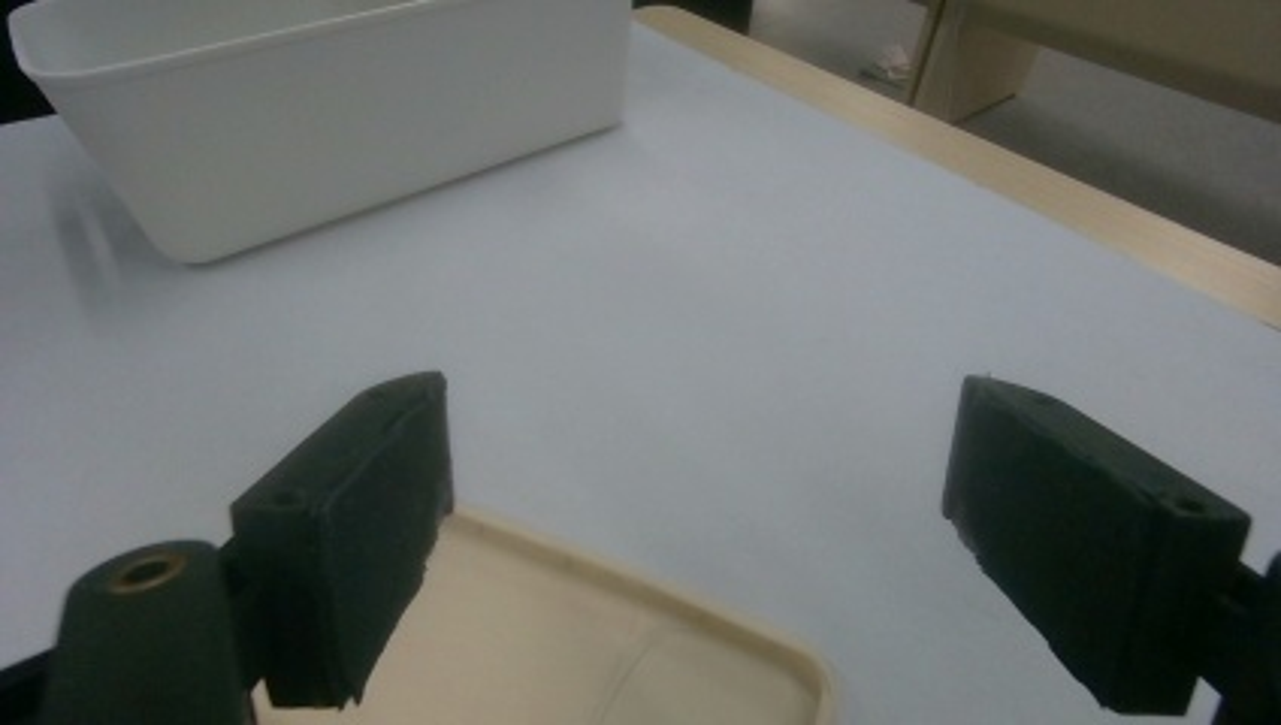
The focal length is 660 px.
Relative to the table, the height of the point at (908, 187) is 0.00 m.
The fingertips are 0.11 m off the table.
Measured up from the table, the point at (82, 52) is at 0.06 m.
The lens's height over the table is 0.20 m.
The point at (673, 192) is 0.00 m above the table.
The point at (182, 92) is 0.08 m above the table.
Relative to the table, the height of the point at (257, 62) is 0.08 m.
